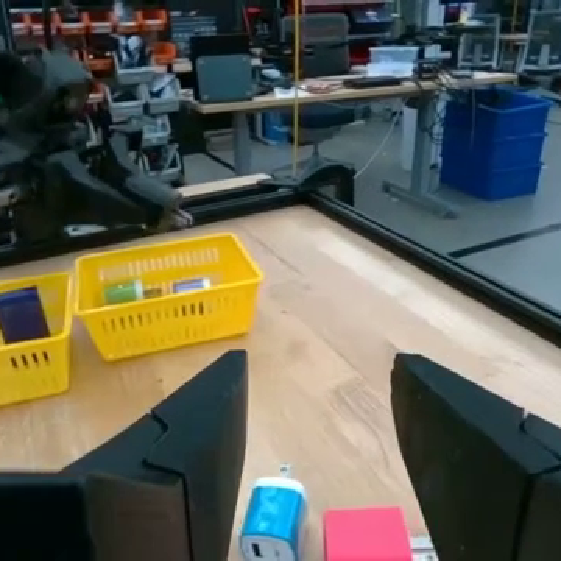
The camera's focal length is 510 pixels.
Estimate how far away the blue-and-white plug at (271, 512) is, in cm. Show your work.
Actual span ≈ 2.8 cm
Edge pixels: (248, 510), (304, 517)
Apparent span = √((304 − 248)² + (517 − 510)²) = 56 px
Distance from the camera = focal length × actual span / apparent span = 510 × 2.8 / 56 = 25.5 cm
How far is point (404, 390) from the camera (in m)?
0.095
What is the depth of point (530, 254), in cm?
239.7
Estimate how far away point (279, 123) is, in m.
3.560
